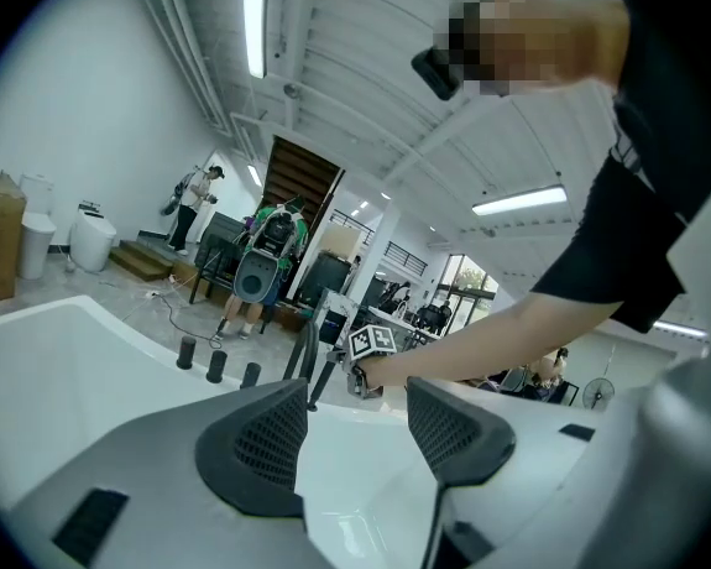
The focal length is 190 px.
(1) Could you figure out which of the spot at pixel <335, 147> and the spot at pixel <314, 163> is farther away?
A. the spot at pixel <335, 147>
B. the spot at pixel <314, 163>
Solution: B
(2) What distance separates the spot at pixel <511, 197> from the camera?
A. 6.61 metres
B. 3.25 metres
C. 1.60 metres
Solution: C
(3) Tell me the distance between the camera and the spot at pixel <500, 235>.
A. 4.84 metres
B. 2.57 metres
Solution: B
(4) Depth estimate for the spot at pixel <309, 275>, please.
A. 2.96 metres
B. 12.25 metres
C. 4.76 metres
D. 7.63 metres
Solution: A
(5) Please report the distance between the lens and the spot at pixel <229, 270>.
A. 2.45 metres
B. 1.55 metres
Solution: A
